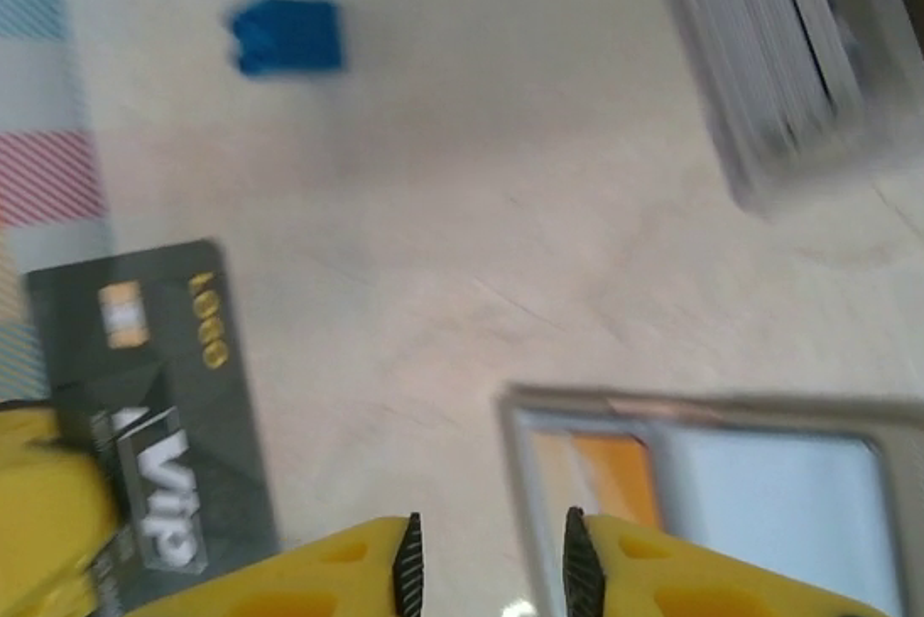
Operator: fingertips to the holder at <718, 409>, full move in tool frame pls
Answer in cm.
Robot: Right by 7.5 centimetres, down by 5.4 centimetres, forward by 10.9 centimetres
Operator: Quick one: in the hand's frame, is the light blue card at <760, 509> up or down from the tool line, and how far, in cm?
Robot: Down by 8.0 centimetres
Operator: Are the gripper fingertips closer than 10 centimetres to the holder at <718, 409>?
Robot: No
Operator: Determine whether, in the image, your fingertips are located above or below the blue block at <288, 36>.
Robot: Below
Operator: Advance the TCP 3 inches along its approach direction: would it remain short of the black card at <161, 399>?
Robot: No
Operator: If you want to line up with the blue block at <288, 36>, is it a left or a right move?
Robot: Left
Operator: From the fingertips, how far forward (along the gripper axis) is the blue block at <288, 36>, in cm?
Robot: Roughly 24.7 centimetres
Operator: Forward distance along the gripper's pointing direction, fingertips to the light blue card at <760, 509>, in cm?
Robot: Roughly 9.2 centimetres
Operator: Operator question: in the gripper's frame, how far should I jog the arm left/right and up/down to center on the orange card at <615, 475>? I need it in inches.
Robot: Right by 1.9 inches, down by 3.8 inches
